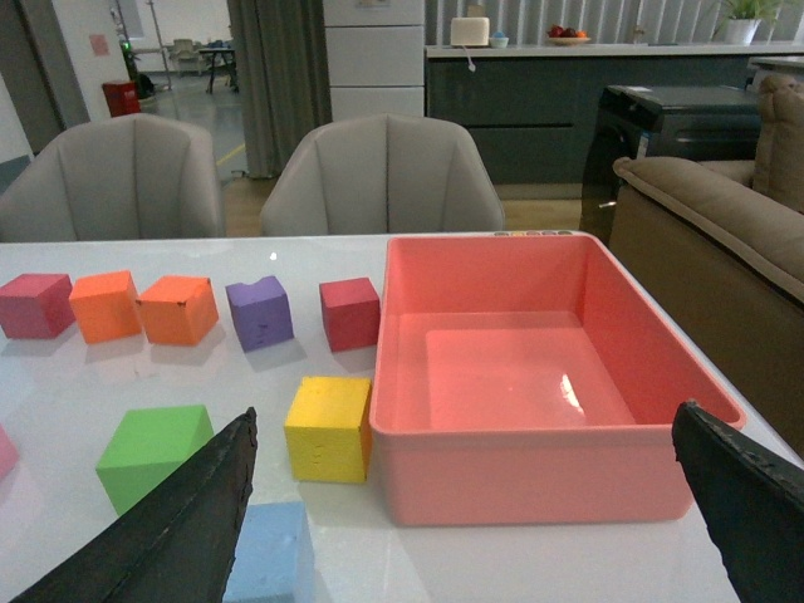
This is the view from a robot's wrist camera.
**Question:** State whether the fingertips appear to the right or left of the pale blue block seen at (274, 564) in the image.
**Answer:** right

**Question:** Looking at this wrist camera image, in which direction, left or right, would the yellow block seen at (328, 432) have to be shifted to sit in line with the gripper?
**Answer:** right

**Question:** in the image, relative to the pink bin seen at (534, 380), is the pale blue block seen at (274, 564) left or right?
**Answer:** left

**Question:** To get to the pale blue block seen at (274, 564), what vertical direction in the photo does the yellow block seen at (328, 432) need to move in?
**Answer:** down

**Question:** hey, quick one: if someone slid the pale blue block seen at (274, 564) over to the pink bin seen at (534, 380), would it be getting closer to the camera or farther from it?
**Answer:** farther

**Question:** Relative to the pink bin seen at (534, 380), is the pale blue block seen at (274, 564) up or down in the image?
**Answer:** down

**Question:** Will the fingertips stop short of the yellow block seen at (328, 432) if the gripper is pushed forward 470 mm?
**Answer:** nope

